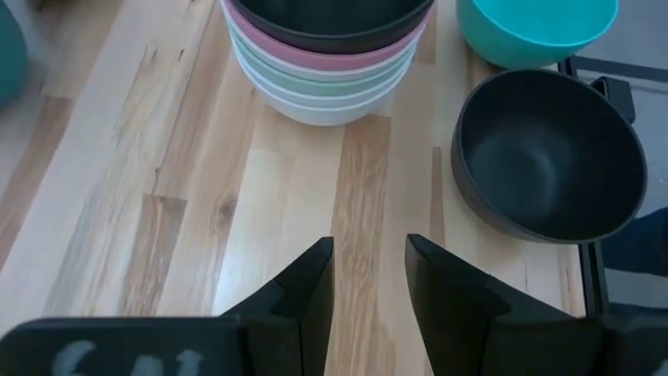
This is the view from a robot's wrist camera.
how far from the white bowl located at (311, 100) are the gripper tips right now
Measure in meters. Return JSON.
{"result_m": 0.172}
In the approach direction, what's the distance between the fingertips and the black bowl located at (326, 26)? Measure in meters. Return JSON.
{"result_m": 0.188}
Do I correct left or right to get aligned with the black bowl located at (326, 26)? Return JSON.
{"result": "left"}
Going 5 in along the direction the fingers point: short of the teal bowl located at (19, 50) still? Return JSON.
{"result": true}
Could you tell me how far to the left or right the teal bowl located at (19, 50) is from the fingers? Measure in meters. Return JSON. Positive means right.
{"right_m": -0.292}
